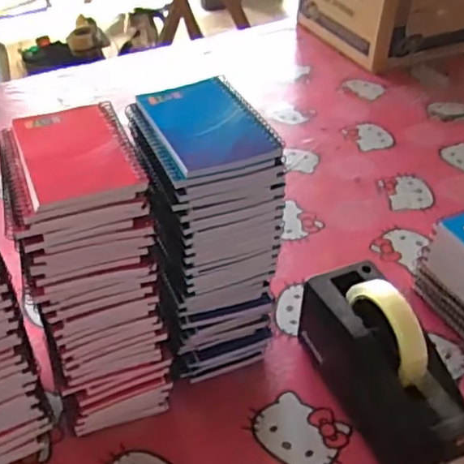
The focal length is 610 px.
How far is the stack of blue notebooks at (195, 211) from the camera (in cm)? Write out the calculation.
Edges: (193, 82), (248, 364)
Actual span ≈ 27.6 cm
Span in pixels = √((248 - 193)² + (364 - 82)²) = 287 px
Distance = focal length · actual span / span in pixels = 610 · 27.6 / 287 = 58.7 cm
